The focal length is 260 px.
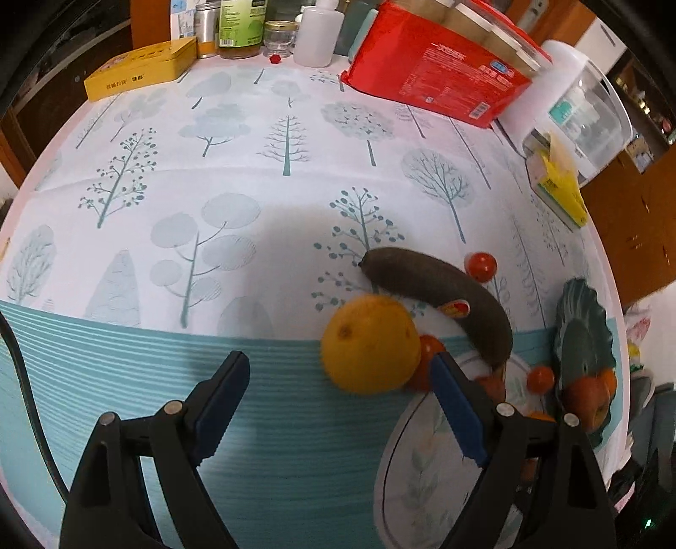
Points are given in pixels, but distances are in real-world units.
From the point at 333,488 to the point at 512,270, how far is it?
10.22 inches

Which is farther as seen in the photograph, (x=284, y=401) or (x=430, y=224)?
(x=430, y=224)

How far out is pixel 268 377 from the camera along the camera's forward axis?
14.3 cm

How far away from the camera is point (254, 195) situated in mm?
185

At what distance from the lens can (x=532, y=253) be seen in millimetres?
256

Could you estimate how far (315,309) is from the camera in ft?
0.542

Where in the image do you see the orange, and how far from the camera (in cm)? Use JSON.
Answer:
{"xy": [370, 344], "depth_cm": 11.7}

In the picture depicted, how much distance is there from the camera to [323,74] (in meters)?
0.291

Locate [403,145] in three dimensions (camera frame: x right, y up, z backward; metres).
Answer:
(0.076, 0.160, -0.256)

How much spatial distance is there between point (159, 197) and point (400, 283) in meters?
0.197

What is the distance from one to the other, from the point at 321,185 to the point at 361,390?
0.524 feet

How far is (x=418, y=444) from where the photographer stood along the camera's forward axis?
148 mm

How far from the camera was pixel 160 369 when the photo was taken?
0.126 metres

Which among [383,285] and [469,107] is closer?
[383,285]

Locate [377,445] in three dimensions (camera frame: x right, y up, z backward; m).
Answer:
(0.026, -0.101, -0.142)

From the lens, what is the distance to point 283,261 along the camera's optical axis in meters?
0.172

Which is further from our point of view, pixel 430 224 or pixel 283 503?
pixel 430 224

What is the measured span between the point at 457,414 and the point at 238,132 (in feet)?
0.894
